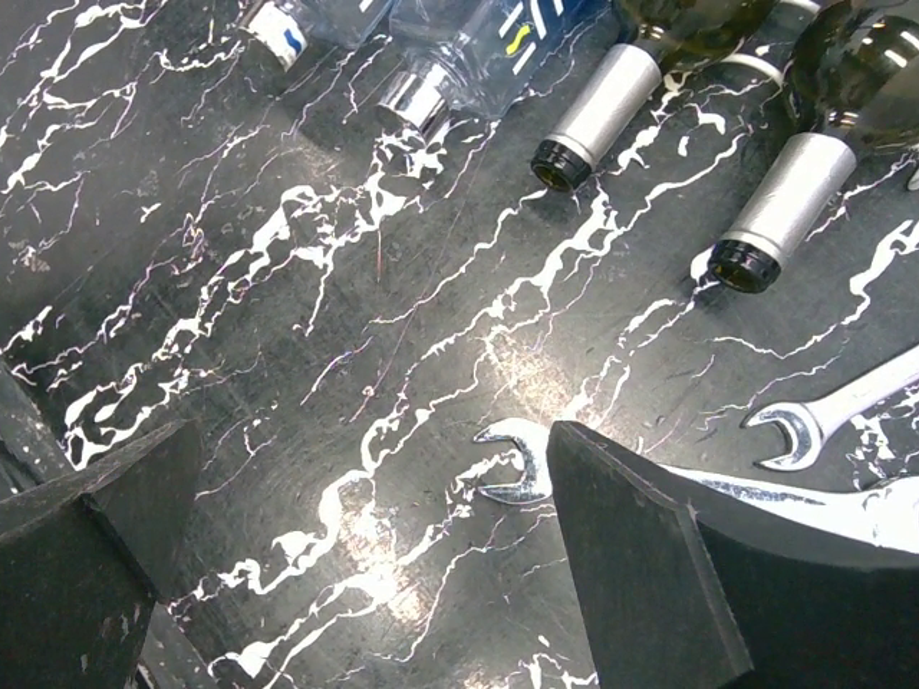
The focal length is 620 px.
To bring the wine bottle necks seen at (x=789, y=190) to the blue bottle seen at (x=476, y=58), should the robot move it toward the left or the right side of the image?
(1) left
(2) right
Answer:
1
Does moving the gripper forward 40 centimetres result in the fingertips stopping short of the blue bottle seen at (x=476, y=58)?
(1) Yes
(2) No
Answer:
2
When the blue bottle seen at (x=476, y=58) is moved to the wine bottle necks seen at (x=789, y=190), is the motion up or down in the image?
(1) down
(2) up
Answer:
1
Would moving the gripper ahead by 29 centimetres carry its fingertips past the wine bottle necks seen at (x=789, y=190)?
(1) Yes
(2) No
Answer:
1
